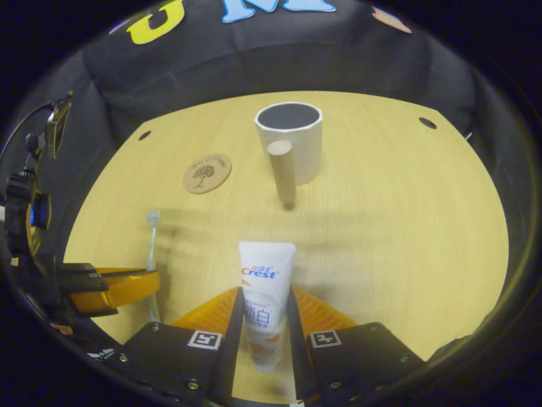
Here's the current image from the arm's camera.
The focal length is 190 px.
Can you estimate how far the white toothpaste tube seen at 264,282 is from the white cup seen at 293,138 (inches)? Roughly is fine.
6

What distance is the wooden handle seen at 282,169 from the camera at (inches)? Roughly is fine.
6

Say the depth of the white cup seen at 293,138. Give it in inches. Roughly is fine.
7

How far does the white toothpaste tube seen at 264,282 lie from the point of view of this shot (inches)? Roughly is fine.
4

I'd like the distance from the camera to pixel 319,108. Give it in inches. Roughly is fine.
13

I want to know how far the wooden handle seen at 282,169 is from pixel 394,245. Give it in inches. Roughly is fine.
6

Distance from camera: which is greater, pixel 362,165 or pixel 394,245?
pixel 362,165

